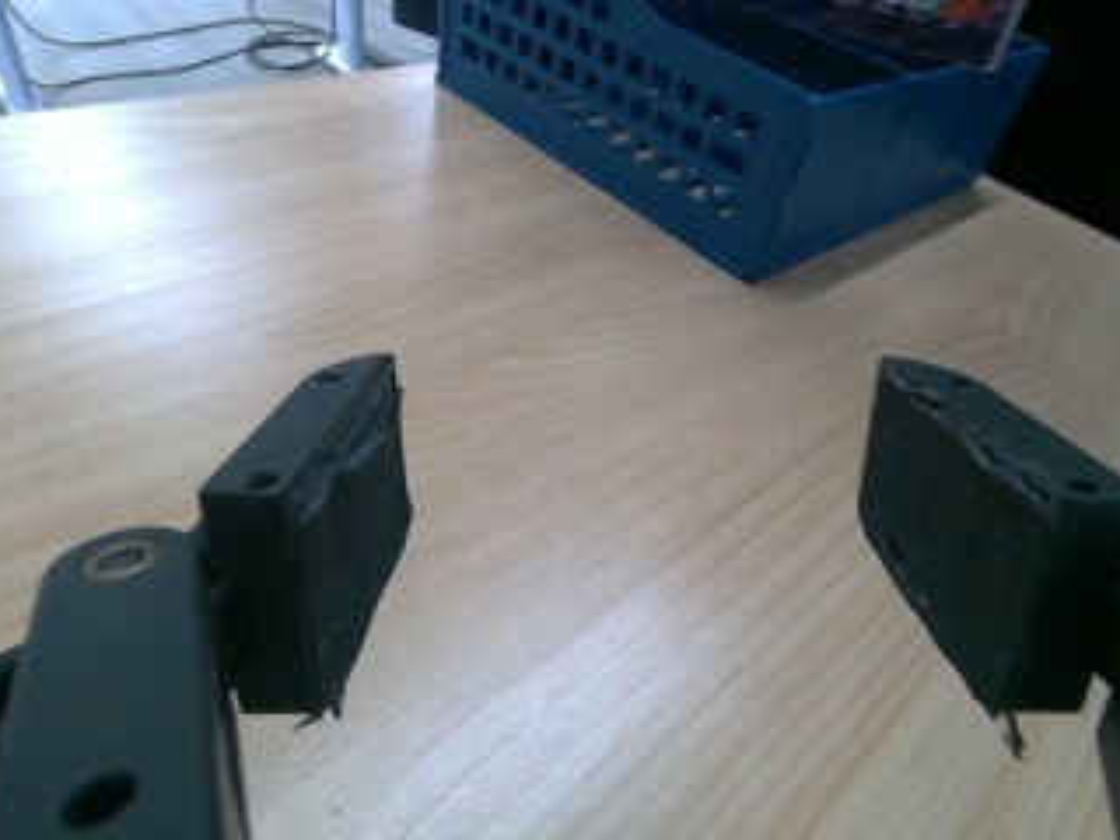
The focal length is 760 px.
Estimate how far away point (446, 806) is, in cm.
17.3
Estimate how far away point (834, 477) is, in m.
0.275
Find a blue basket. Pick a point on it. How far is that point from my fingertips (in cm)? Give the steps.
Where the fingertips would meet: at (621, 387), depth ≈ 10.8 cm
Blue basket: at (775, 134), depth ≈ 32.2 cm
Forward = object depth − fingertip depth = 32.2 − 10.8 = 21.4 cm
Right of the fingertips ≈ 7.5 cm
Down from the fingertips ≈ -11.7 cm
Total distance = √(forward² + right² + down²) = √(21.4² + 7.5² + (-11.7)²) = 25.5 cm
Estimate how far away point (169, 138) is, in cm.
36.6
